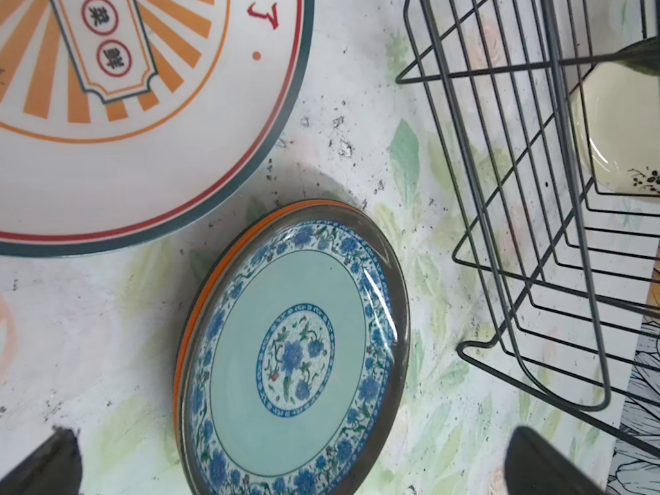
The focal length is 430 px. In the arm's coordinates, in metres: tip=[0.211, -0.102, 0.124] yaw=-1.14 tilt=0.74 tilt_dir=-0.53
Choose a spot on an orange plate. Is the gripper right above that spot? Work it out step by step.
Orange plate: at (222, 266)
Spot straight below the gripper: (126, 321)
Error right in the picture ≈ 0.032 m
Error up in the picture ≈ 0.023 m
Picture right, in the arm's axes = (cos(yaw), sin(yaw)) = (cos(-1.14), sin(-1.14)) = (0.418, -0.909)
Picture up, in the arm's axes = (-sin(yaw), cos(yaw)) = (0.909, 0.418)
Move = error right × picture right + error up × picture up = 0.032 × (0.418, -0.909) + 0.023 × (0.909, 0.418) = (0.034, -0.019) m
New position = tip + move = (0.211, -0.102) + (0.034, -0.019) = (0.245, -0.121) m
Length of the move = √(0.034² + (-0.019)²) = 0.039 m
Lined up (within 0.02 m)? 0.039 ≥ 0.02, so no
